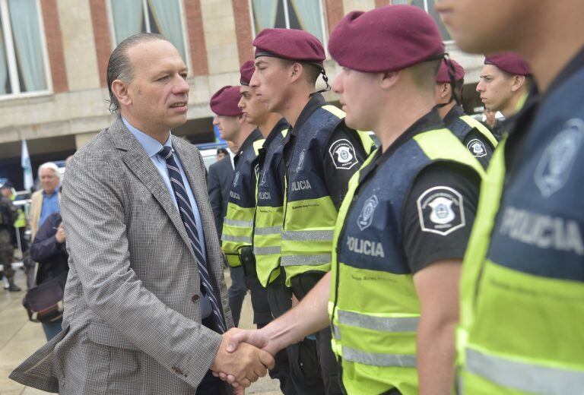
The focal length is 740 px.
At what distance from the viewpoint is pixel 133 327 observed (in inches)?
112

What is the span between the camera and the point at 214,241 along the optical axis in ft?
11.1

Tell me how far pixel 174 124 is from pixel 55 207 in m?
5.37

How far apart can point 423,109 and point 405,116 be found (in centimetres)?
6

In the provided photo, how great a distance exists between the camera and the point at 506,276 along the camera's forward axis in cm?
109

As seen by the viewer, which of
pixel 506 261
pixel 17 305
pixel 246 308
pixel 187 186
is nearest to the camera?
pixel 506 261

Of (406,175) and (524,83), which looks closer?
(406,175)

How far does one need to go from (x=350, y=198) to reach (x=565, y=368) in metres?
1.26

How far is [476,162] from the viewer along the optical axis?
6.77 feet

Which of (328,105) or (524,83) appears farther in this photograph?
(524,83)

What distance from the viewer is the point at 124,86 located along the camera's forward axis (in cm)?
329

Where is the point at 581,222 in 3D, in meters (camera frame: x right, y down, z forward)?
(0.38, 0.03, 0.97)

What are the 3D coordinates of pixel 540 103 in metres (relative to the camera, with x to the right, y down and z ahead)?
(0.38, -0.14, 1.14)

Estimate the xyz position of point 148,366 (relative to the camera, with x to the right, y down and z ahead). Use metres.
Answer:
(-0.59, 0.69, 3.04)

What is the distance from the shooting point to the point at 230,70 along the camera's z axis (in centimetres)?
2316

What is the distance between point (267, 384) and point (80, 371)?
330cm

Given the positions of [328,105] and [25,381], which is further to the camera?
[328,105]

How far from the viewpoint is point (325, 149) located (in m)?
3.45

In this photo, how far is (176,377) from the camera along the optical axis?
10.0 feet

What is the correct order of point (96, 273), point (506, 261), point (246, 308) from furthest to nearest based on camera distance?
point (246, 308) > point (96, 273) > point (506, 261)

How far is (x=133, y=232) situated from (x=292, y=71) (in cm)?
157

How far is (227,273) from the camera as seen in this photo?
13.0 metres

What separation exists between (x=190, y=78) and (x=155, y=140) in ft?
66.4
